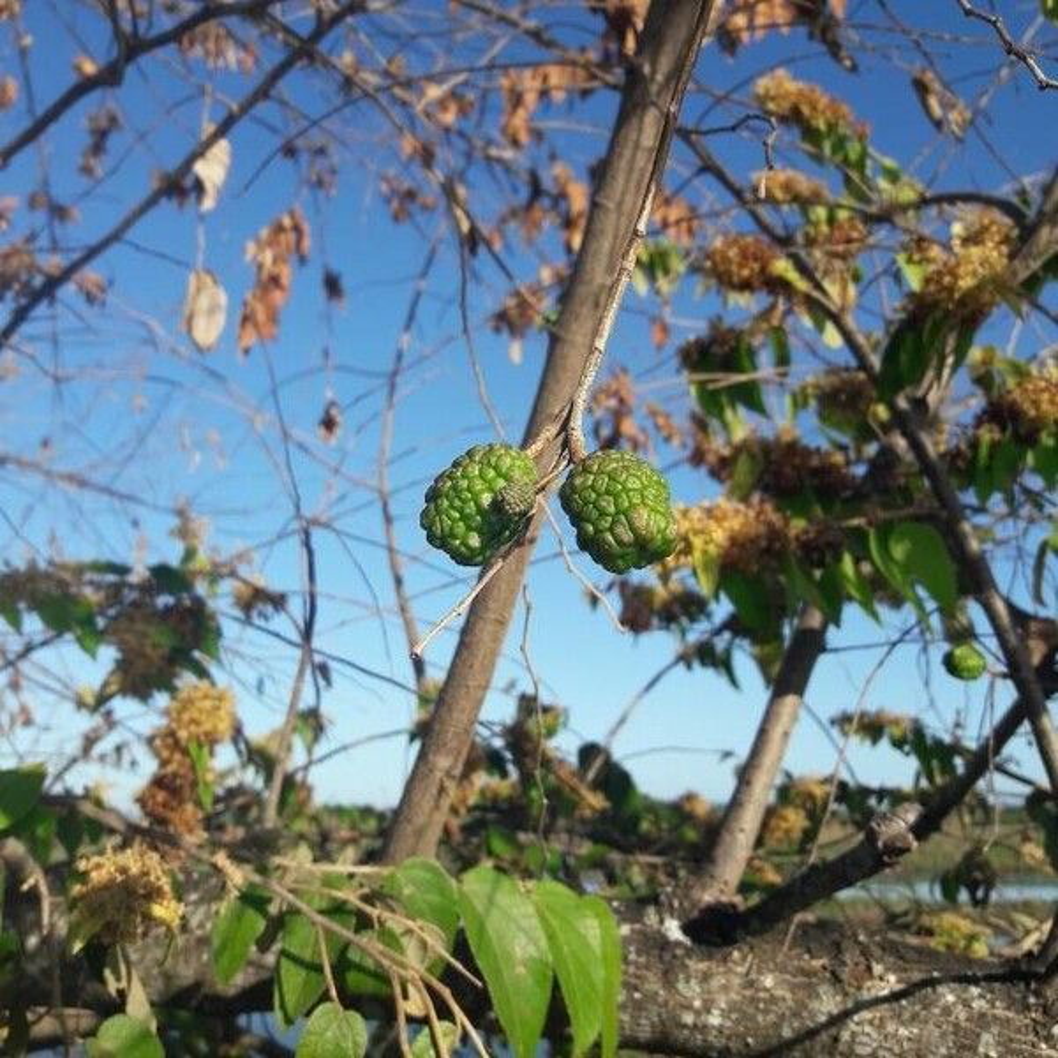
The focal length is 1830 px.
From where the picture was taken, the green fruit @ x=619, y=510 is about 475mm away.
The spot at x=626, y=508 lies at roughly 475mm from the camera.
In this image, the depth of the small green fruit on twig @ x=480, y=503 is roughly 487mm.
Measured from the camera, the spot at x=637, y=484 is 479mm away.
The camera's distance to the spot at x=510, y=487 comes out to 482mm.
